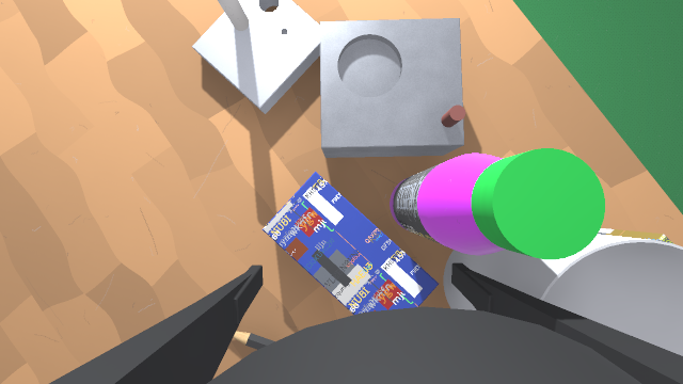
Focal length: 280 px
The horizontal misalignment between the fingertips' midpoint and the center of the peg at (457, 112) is 4 inches.
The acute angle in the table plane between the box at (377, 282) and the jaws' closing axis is 43°.
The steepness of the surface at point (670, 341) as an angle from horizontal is 89°.
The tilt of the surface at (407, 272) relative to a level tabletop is 0°.
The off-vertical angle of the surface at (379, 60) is 90°.
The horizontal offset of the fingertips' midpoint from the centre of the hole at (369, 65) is 5 inches.
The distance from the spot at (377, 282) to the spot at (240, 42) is 8 inches.
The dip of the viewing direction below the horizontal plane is 87°.
